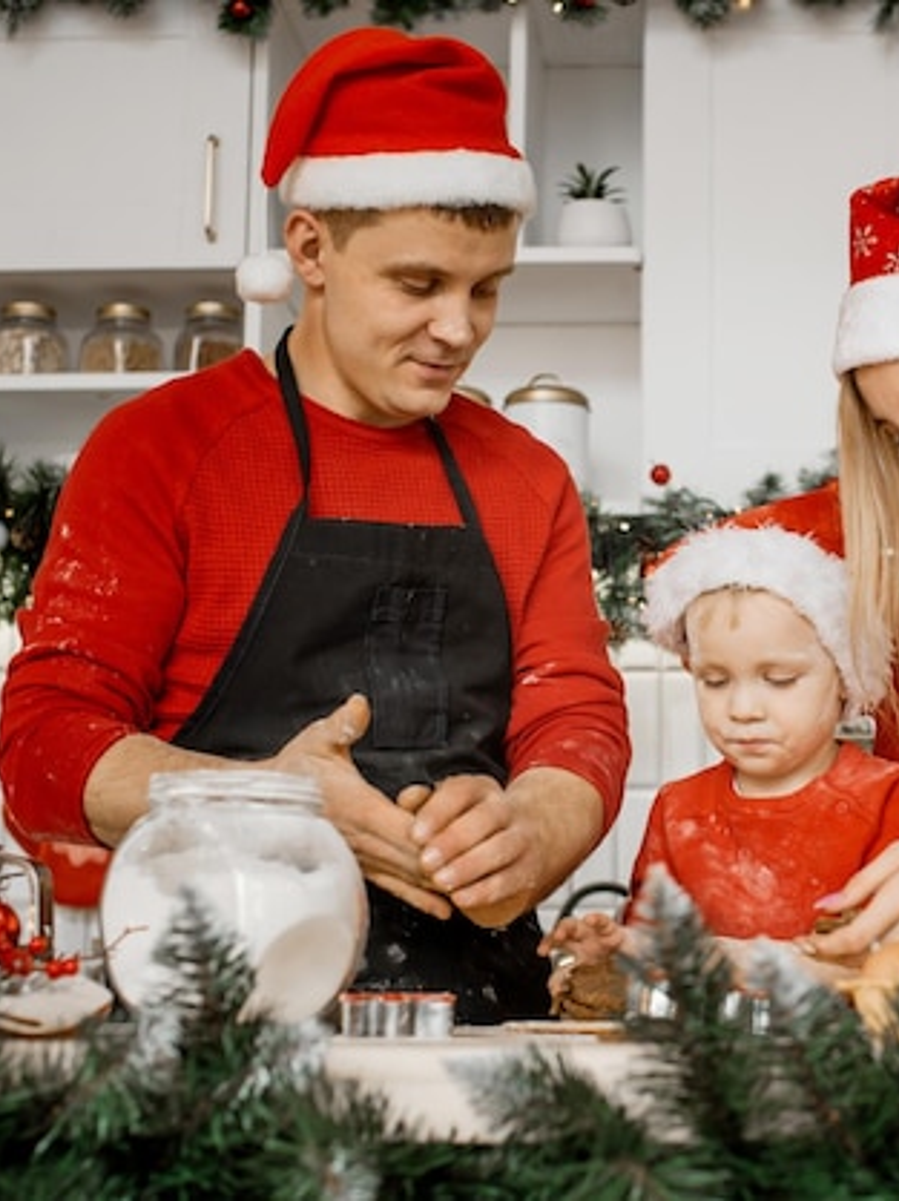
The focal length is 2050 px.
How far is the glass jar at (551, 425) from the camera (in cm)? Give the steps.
Edges: (504, 398), (589, 484)
Real size ≈ 18.9 cm
Size in pixels = √((589 − 504)² + (484 − 398)²) = 121 px
Distance = focal length × real size ÷ size in pixels = 2050 × 18.9 ÷ 121 = 320.2 cm
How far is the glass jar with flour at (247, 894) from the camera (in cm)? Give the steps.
Edges: (100, 899), (367, 899)
Real size ≈ 12.5 cm
Size in pixels = 367 − 100 = 267 px
Distance = focal length × real size ÷ size in pixels = 2050 × 12.5 ÷ 267 = 96.0 cm
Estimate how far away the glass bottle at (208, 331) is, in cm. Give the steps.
Edges: (202, 300), (202, 368)
Real size ≈ 11.0 cm
Size in pixels = 368 − 300 = 68 px
Distance = focal length × real size ÷ size in pixels = 2050 × 11.0 ÷ 68 = 331.6 cm
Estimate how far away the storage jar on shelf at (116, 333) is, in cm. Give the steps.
Edges: (78, 352), (164, 352)
Real size ≈ 13.9 cm
Size in pixels = 164 − 78 = 86 px
Distance = focal length × real size ÷ size in pixels = 2050 × 13.9 ÷ 86 = 331.3 cm
